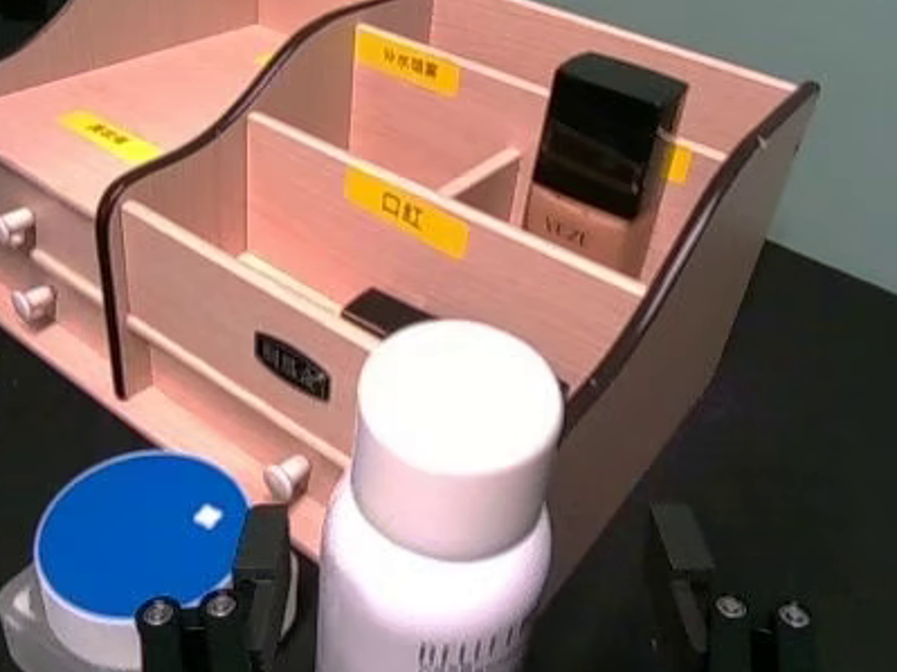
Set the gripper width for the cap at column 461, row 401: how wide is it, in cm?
3.2 centimetres
